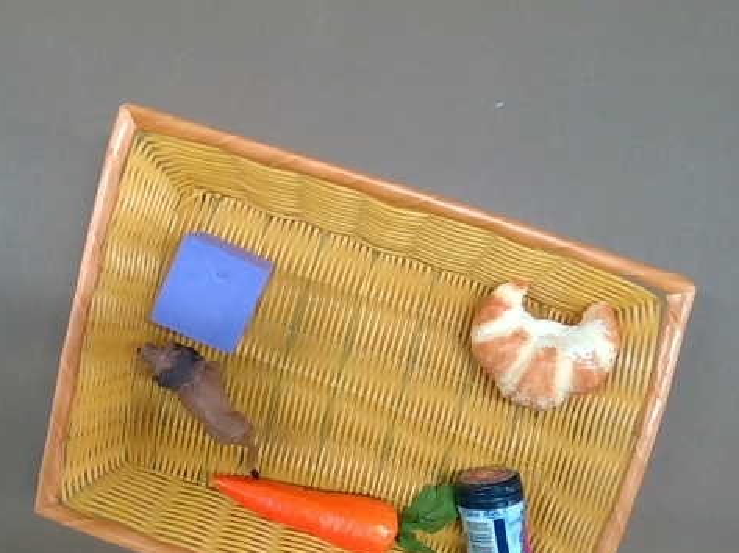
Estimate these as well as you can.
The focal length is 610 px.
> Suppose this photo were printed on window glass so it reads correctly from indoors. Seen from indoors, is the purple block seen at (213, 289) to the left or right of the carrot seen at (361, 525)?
Left
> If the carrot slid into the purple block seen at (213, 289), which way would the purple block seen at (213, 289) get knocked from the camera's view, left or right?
Left
